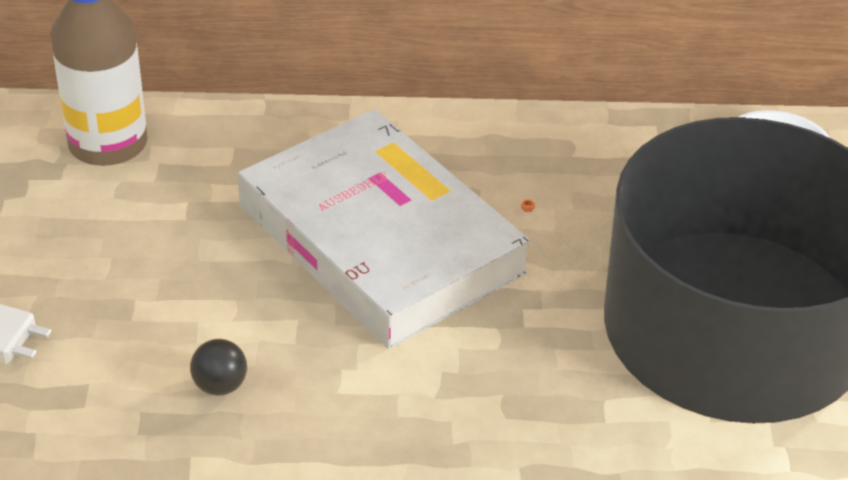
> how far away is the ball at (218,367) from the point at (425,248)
Somewhere around 0.6ft.
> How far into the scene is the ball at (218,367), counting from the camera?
I'd estimate 3.7ft.
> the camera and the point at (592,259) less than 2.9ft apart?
no
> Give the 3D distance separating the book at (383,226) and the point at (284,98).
0.7ft or so.
